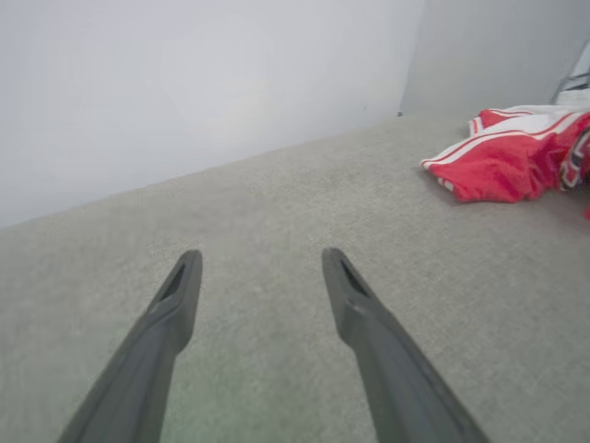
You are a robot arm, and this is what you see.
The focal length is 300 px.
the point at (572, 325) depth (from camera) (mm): 178
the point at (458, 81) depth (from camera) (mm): 739
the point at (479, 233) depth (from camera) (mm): 231
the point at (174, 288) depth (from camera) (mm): 86
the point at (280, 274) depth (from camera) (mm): 196
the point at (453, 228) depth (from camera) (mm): 234
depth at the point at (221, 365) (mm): 149
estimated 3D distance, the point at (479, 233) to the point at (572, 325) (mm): 75
